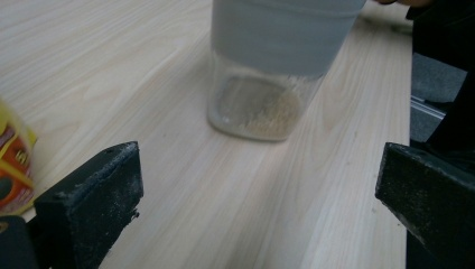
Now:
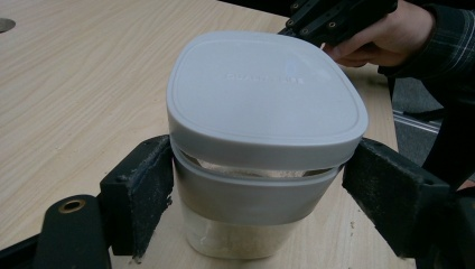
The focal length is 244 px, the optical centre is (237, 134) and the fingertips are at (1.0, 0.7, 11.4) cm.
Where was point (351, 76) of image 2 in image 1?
[376, 20]
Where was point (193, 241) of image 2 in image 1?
[213, 116]
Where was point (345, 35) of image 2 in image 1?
out of view
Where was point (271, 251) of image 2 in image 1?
[283, 134]
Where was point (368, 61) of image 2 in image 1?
[395, 3]
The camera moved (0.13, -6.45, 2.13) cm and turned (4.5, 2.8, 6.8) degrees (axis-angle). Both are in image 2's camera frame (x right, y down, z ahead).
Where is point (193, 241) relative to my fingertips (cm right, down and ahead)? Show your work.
In image 1: (213, 116)
Lens distortion: small
Without the rotation = (213, 116) rotated by (-4.5, -2.8, -6.8) degrees = (200, 139)
Disparity in y = 139 - 241 = -102 px
Pixels from centre = 139 - 134 = 5 px
Depth = (focal length · move down - pixels from centre · move ahead) / disparity = (244 · (-6.45) - 5 · 2.13) / (-102) = (-1573.8 - 10.65) / (-102) = -1584.45 / (-102) = 15.5 cm
Right of the camera = (x - centre x) · depth / focal length = (193 - 237) · 15.5 / 244 = -2.8 cm
Down from the camera = (y - centre y) · depth / focal length = (241 - 134) · 15.5 / 244 = 6.8 cm
Offset = (right, down, depth) - fingertips = (-2.8, 6.8, 15.5) - (1.0, 0.7, 11.4) = (-3.8, 6.1, 4.1) cm
Between the fingers? no
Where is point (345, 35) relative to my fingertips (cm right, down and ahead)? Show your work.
In image 1: out of view, so can't triangulate
Depth by eye ≈ 22.6 cm
Right of the camera ≈ 10.1 cm
Down from the camera ≈ -9.3 cm
Offset = (right, down, depth) - fingertips = (10.1, -9.3, 22.6) - (1.0, 0.7, 11.4) = (9.1, -10.0, 11.2) cm
Between the fingers? no
